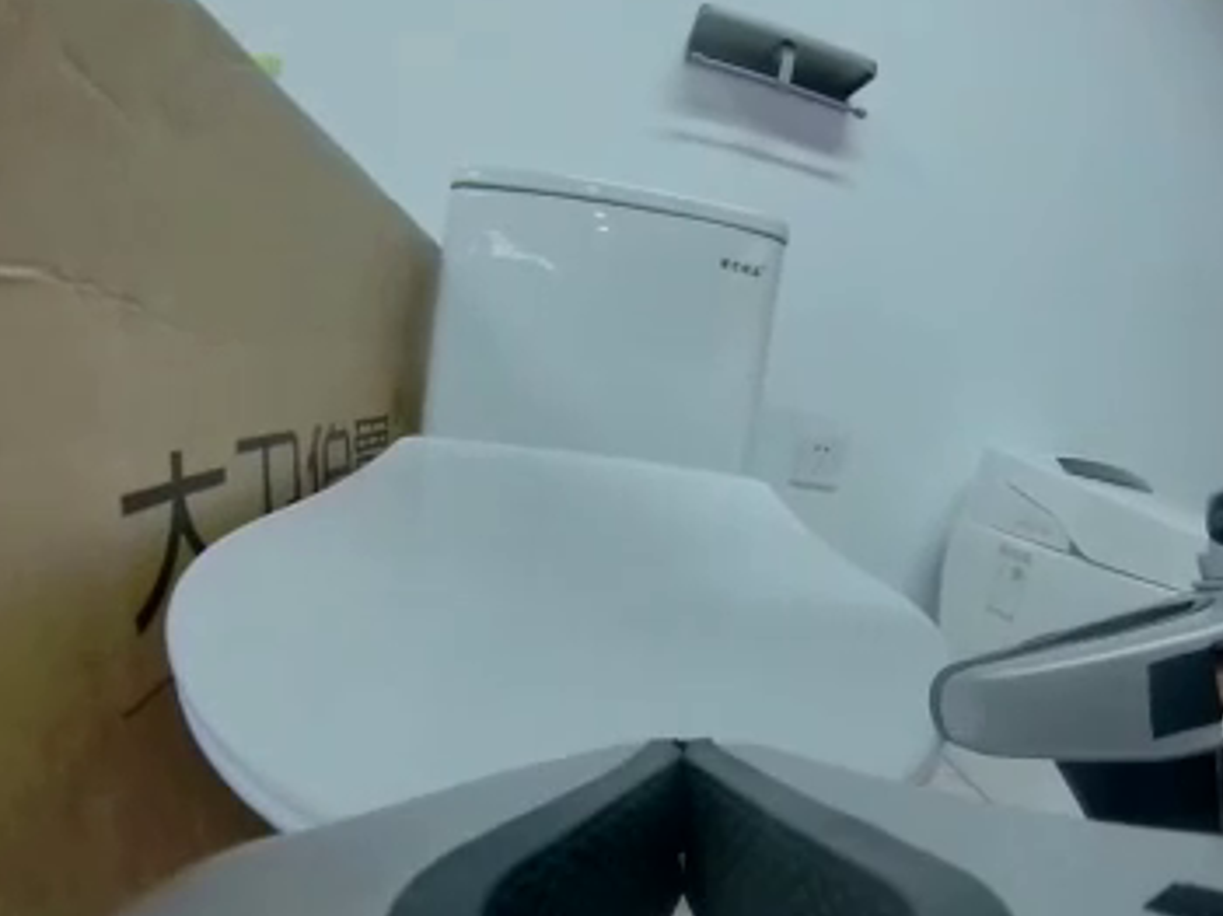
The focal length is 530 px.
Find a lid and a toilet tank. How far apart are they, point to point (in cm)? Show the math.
Lid: at (473, 176), depth ≈ 46.7 cm
Toilet tank: at (602, 319), depth ≈ 50.8 cm
Difference across the image ≈ 19.3 cm
Depth difference = 50.8 - 46.7 = 4.1 cm
Total distance = √(difference across the image² + depth difference²) = √(19.3² + 4.1²) = 19.7 cm
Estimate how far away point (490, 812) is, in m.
0.07
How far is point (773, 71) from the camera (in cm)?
70.2
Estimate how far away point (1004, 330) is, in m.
0.86
